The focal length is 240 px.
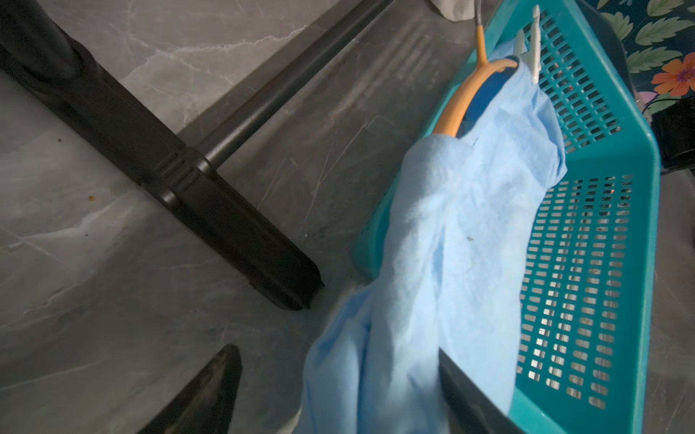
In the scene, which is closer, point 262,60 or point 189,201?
point 189,201

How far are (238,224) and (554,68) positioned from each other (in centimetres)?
38.1

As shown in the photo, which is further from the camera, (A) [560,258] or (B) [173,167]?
(A) [560,258]

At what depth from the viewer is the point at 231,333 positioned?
0.564 ft

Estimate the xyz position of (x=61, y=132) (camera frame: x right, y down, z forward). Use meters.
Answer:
(-0.171, -0.051, 0.151)

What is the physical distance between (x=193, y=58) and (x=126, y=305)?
6.83 inches

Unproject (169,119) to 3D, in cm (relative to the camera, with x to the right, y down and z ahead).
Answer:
(-12.0, -6.8, 17.6)

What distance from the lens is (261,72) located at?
209 millimetres

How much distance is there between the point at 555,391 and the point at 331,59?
0.36 metres

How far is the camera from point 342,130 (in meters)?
0.23

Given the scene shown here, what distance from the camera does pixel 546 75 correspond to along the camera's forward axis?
287mm

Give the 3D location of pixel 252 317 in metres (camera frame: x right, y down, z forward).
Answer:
(-0.061, 0.068, 0.179)

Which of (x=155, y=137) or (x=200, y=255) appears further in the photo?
(x=200, y=255)

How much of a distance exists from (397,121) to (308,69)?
106 millimetres

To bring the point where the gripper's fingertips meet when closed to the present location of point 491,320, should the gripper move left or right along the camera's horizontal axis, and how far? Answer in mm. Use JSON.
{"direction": "right", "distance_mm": 73}

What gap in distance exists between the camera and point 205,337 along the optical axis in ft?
0.54

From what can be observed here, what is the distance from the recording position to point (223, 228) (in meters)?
0.15

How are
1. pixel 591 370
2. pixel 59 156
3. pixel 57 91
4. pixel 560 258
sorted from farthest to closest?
pixel 560 258 → pixel 591 370 → pixel 59 156 → pixel 57 91

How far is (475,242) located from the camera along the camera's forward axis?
124 mm

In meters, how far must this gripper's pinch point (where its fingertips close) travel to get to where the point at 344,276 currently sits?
0.12

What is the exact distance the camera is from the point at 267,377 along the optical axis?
17.7 centimetres

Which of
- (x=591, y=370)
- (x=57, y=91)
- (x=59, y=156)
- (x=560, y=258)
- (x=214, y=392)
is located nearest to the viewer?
(x=214, y=392)

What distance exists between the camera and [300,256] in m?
0.18

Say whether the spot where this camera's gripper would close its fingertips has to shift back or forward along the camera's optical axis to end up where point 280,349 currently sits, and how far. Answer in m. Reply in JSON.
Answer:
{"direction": "forward", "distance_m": 0.088}

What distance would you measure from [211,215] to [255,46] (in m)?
0.15

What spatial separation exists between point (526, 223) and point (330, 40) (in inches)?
8.35

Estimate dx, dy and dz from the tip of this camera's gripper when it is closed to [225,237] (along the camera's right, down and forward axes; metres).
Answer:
(-0.070, -0.040, 0.058)
